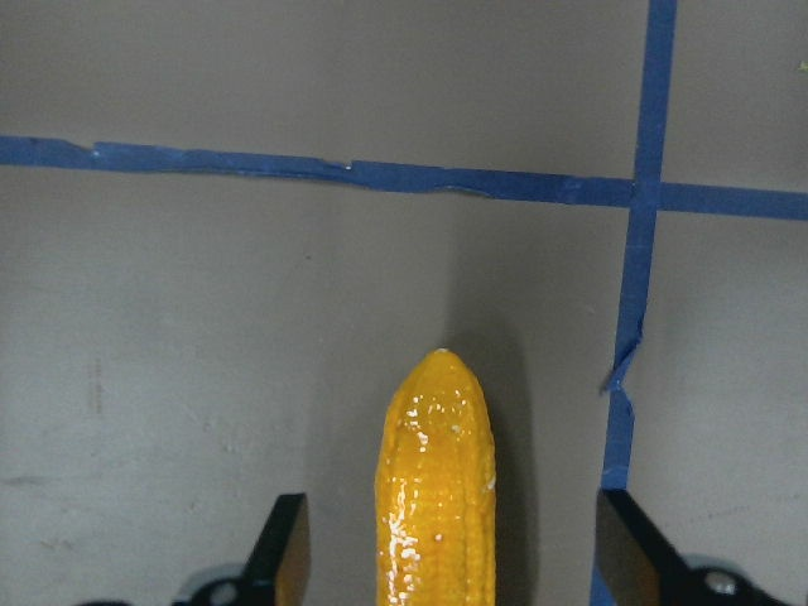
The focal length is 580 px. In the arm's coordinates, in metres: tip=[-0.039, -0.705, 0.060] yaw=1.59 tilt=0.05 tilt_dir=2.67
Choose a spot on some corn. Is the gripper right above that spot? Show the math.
Corn: pixel (436, 476)
Where the gripper would land: (443, 485)
Offset right in the picture ≈ -0.002 m
Offset up in the picture ≈ 0.003 m
Picture right, in the arm's axes = (cos(yaw), sin(yaw)) = (cos(1.59), sin(1.59)) = (-0.019, 1.000)
Picture up, in the arm's axes = (-sin(yaw), cos(yaw)) = (-1.000, -0.019)
Move = offset right · picture right + offset up · picture up = -0.002 · (-0.019, 1.000) + 0.003 · (-1.000, -0.019) = (-0.003, -0.002) m
New position = tip + move = (-0.039, -0.705) + (-0.003, -0.002) = (-0.042, -0.707) m
Length of the move = √((-0.003)² + (-0.002)²) = 0.004 m
Lined up (within 0.02 m)? 0.004 < 0.02, so yes
